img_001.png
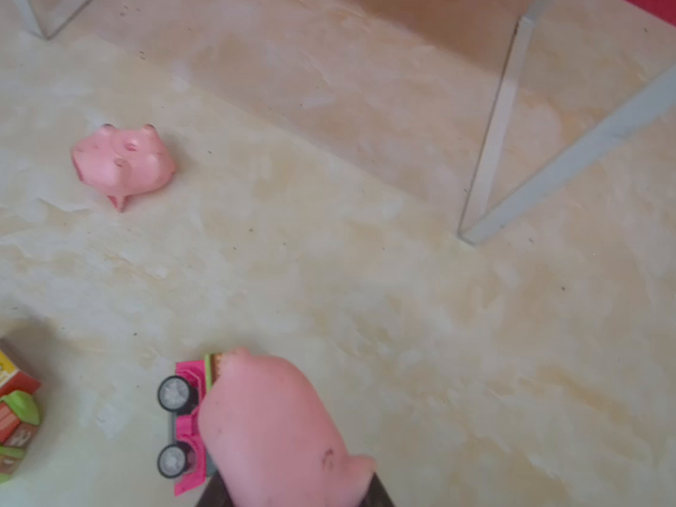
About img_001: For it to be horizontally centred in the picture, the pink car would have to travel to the right.
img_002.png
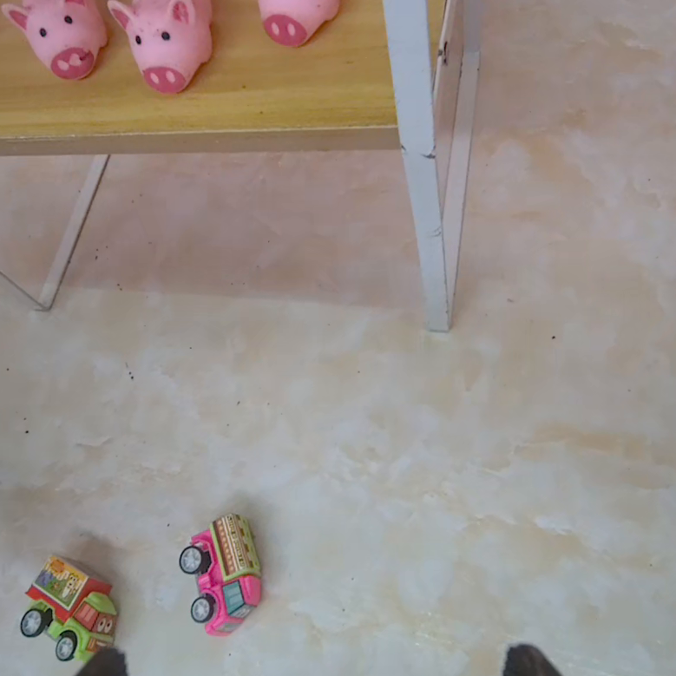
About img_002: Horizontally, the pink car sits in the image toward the left.
